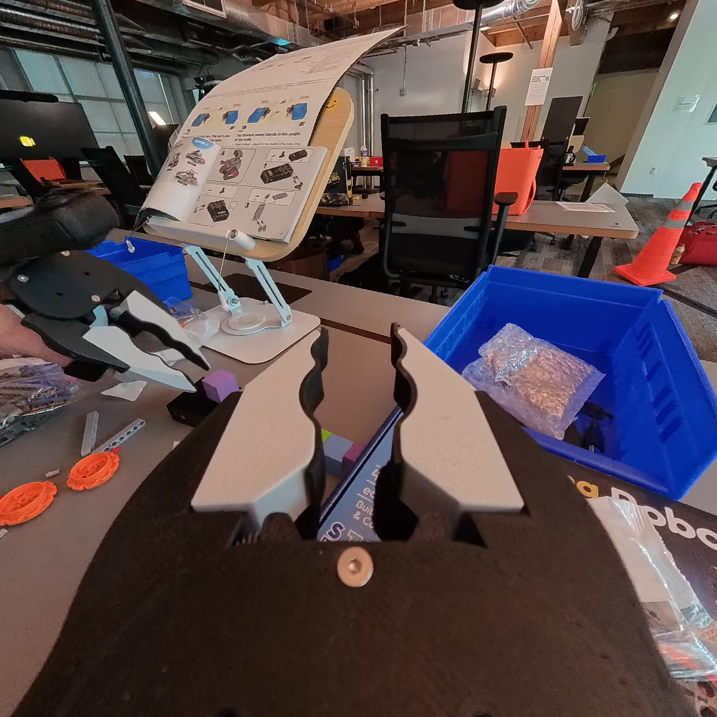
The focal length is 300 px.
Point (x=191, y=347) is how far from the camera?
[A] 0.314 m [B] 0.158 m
A
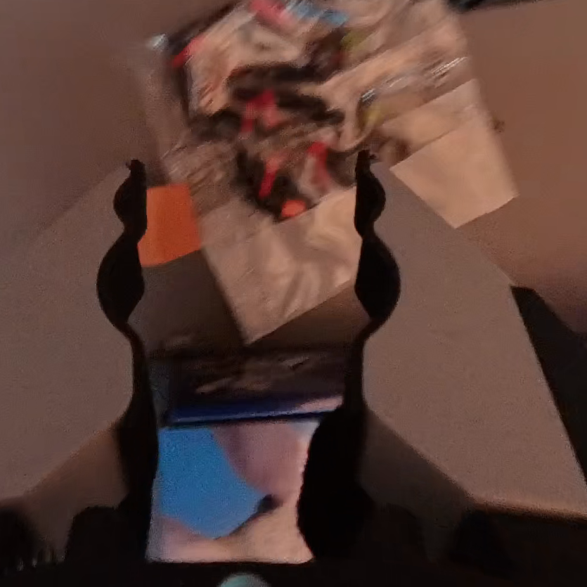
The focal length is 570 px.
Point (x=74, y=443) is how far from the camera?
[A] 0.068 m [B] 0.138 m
A
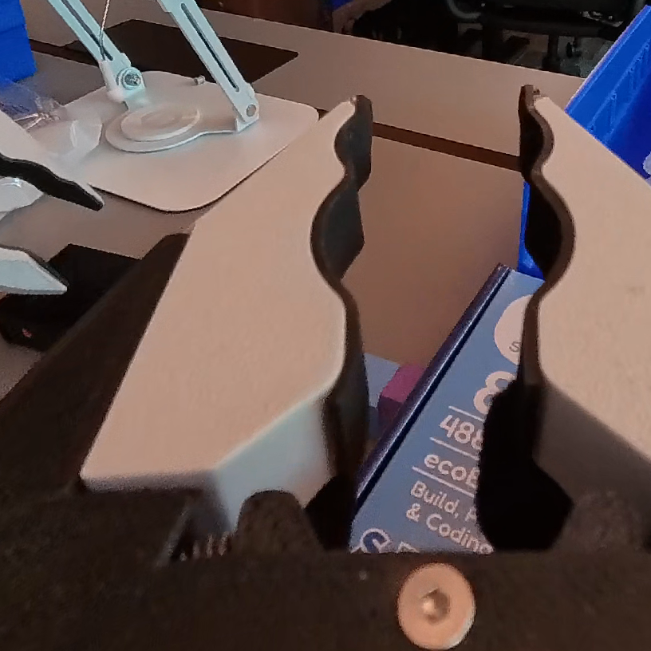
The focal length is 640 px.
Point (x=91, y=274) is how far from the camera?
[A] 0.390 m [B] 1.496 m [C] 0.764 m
A
